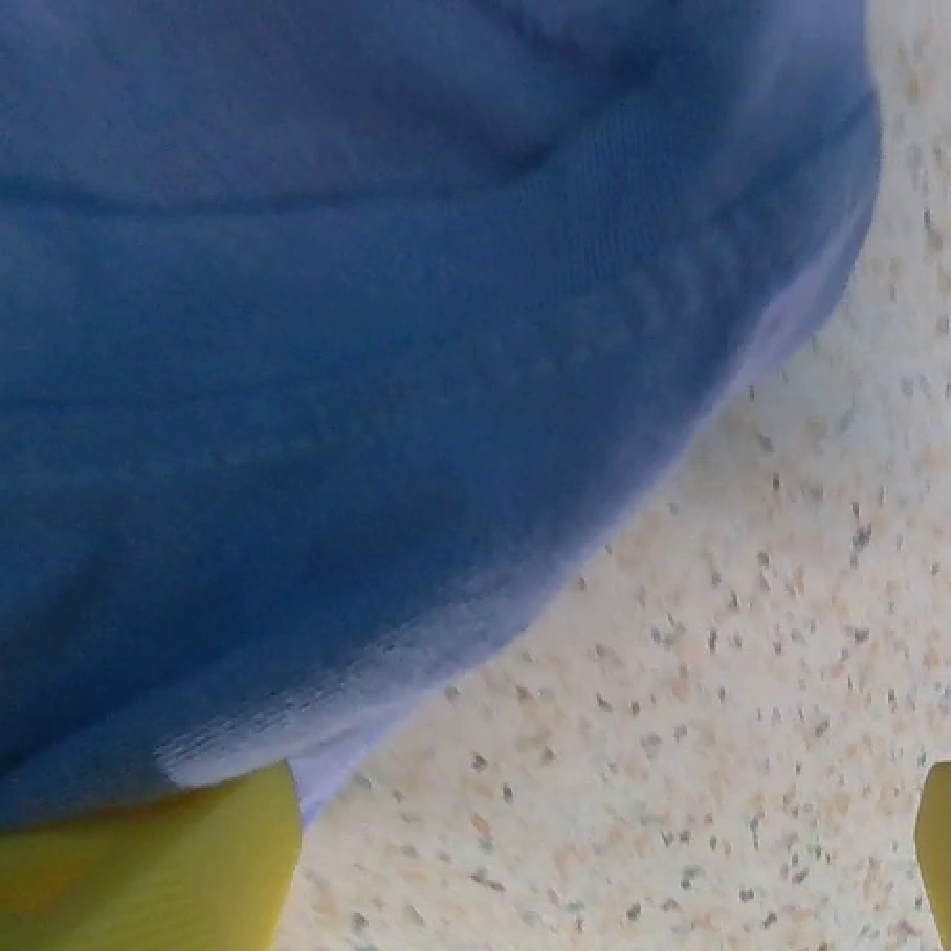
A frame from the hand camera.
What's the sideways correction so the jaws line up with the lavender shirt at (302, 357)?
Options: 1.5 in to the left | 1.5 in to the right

1.5 in to the left

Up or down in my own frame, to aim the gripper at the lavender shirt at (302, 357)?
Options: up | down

up

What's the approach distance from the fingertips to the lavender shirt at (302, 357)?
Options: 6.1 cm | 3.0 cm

3.0 cm

